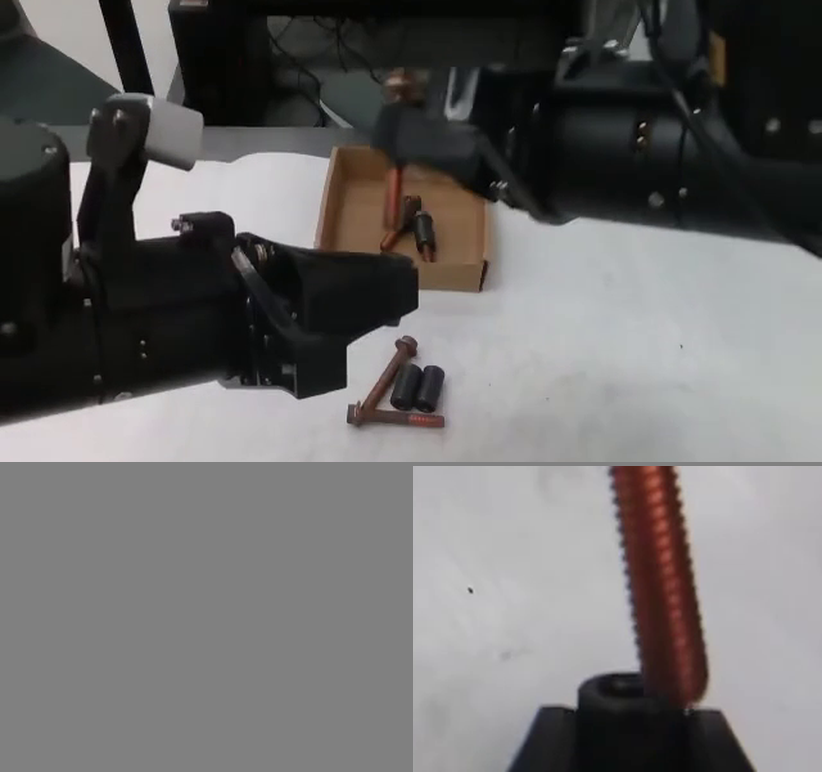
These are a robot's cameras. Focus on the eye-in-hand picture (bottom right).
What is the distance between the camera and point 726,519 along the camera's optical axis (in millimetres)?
499

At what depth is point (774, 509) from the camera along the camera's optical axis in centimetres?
52.6

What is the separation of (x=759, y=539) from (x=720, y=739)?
414 millimetres

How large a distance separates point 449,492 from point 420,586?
67mm

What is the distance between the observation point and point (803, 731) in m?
0.439

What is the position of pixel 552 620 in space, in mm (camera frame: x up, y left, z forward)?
(0, 33, 400)

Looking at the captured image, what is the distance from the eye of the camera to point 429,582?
0.380 m

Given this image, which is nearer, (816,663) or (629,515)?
(629,515)

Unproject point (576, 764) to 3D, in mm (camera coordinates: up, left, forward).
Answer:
(-20, 6, 108)

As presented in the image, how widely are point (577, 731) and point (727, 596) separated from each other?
0.364 meters

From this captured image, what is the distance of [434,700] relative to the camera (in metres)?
0.350

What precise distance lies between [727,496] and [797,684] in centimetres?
13.6

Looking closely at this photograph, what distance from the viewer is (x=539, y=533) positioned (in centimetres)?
42.9

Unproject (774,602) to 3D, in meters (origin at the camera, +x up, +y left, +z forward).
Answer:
(0.010, -0.096, 0.482)

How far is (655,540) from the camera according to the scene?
98 millimetres

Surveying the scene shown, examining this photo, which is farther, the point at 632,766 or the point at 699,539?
the point at 699,539

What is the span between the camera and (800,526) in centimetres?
51.9

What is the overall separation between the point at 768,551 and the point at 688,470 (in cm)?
7.5

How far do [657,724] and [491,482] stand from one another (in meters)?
0.353

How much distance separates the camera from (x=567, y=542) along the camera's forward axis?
0.433 metres

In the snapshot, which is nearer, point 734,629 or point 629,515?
point 629,515
